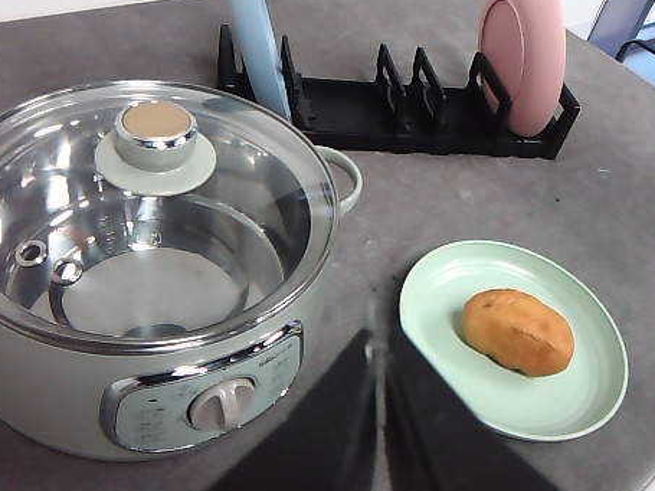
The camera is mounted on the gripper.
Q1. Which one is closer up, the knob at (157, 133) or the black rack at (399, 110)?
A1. The knob

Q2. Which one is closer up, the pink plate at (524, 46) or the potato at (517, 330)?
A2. The potato

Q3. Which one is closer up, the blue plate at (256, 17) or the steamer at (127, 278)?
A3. The steamer

